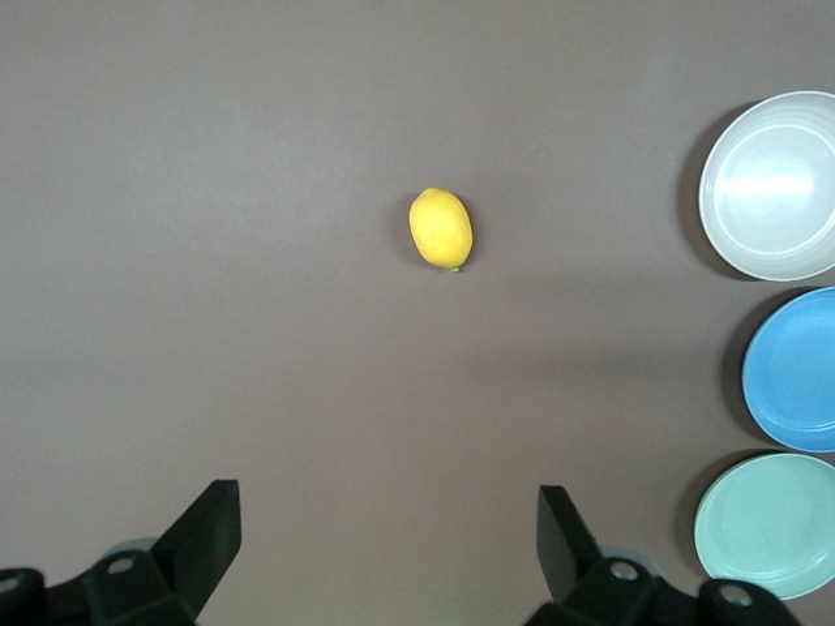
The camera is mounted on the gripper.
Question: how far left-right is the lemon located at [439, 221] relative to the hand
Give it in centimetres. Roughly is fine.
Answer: Roughly 3 cm right for the lemon located at [439, 221].

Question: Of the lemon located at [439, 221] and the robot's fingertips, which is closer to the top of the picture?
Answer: The lemon located at [439, 221] is nearer the top of the picture than the robot's fingertips.

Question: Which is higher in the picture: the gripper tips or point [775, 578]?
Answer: In the picture, the gripper tips appear higher than point [775, 578].

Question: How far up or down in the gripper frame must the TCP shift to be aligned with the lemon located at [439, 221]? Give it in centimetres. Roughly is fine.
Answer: In the gripper frame, the vertical correction needed to align with the lemon located at [439, 221] is 13 cm up.

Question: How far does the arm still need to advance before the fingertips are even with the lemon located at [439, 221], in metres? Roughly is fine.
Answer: Close to 0.36 m.

